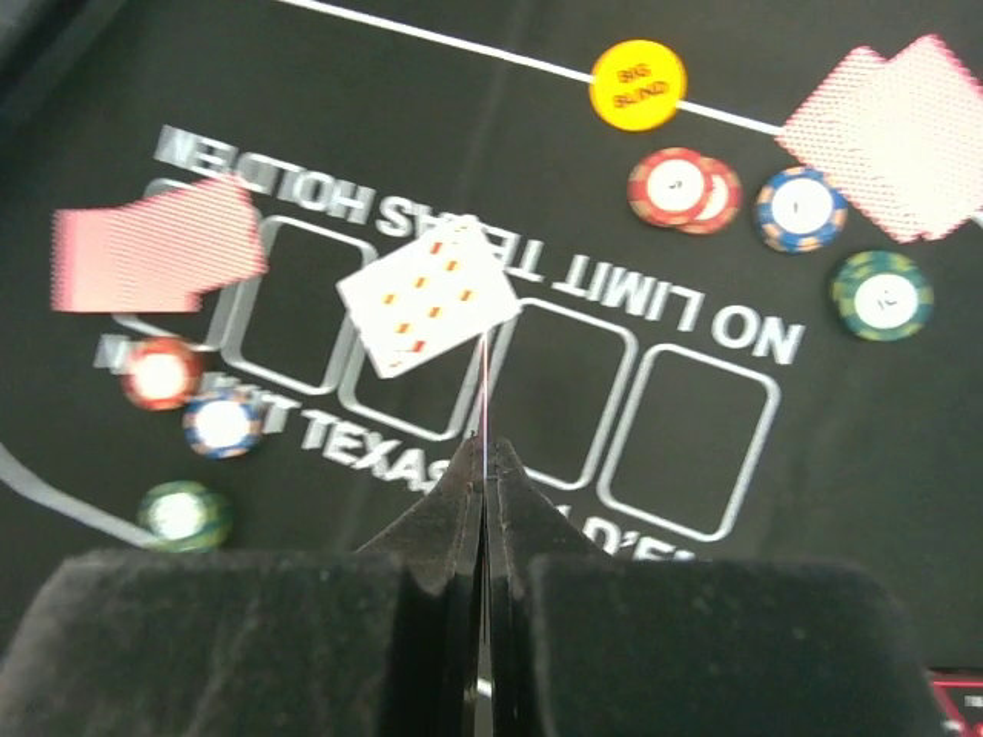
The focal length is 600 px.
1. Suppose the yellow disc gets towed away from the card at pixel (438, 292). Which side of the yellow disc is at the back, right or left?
left
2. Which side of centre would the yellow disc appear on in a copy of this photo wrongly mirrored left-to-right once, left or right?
left
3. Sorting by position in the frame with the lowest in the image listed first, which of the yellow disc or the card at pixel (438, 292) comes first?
the card
